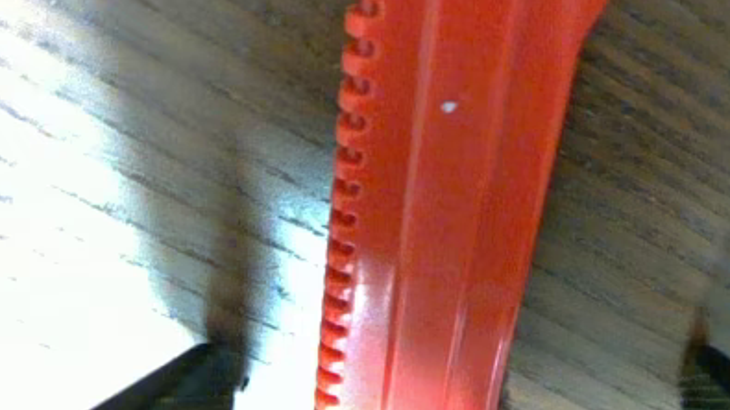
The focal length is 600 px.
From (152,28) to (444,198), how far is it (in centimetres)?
4.0

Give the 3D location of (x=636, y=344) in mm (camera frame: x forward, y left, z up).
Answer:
(90, -42, -22)

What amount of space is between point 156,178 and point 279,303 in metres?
0.026

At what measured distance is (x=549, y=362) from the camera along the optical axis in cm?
9.4

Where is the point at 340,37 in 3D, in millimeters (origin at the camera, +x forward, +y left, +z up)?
(71, 3, 20)

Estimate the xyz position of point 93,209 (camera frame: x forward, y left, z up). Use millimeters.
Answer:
(89, 37, 0)

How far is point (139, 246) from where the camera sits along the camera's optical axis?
0.092 metres

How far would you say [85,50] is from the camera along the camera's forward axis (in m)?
0.077

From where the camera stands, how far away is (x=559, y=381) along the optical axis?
9.6 cm

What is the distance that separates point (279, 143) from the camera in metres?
0.080

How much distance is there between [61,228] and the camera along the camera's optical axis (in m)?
0.091

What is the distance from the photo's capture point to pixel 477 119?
0.061 metres

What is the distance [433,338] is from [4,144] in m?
0.062

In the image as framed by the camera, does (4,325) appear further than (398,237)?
Yes

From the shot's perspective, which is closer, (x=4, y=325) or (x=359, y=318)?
(x=359, y=318)

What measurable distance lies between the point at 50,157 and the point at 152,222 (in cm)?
1.5

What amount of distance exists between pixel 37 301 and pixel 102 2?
0.164 feet

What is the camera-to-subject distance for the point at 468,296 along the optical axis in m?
0.073

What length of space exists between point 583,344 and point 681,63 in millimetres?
46

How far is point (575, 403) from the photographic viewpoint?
98mm
